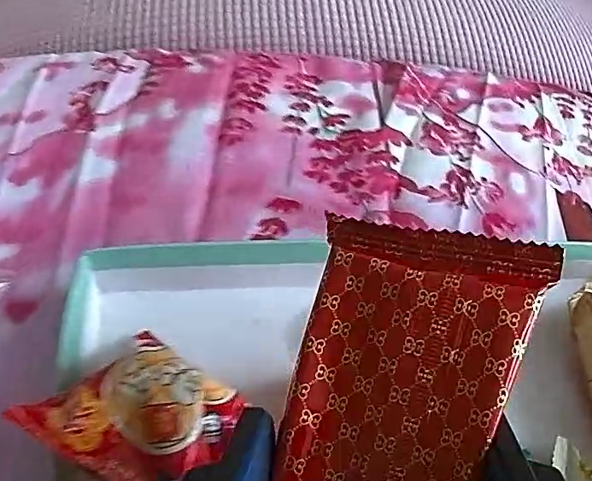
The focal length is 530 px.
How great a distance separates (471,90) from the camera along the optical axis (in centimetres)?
34.0

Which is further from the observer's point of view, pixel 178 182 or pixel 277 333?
pixel 178 182

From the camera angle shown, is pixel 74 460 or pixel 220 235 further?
pixel 220 235

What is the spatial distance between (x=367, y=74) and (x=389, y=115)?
0.046 m

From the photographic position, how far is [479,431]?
0.327 feet

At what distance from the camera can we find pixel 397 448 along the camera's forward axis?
4.14 inches

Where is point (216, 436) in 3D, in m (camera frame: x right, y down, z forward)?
(-0.025, 0.059, 0.151)

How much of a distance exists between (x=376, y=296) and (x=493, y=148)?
22.8 cm

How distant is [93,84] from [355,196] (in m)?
0.178

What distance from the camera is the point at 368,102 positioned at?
0.316 meters

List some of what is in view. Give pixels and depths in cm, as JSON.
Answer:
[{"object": "pink floral cloth", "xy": [114, 144], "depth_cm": 27.2}, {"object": "red cartoon snack", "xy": [139, 418], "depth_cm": 14.5}]

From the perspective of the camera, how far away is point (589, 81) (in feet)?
1.267

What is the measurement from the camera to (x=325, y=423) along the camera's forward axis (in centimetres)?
11.3

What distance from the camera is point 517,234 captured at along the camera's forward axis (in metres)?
0.270

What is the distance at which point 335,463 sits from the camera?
4.26 inches

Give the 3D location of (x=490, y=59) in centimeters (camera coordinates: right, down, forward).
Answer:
(14.6, -14.3, 36.9)

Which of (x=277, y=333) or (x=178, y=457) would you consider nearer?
(x=178, y=457)

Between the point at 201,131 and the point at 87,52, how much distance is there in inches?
4.82
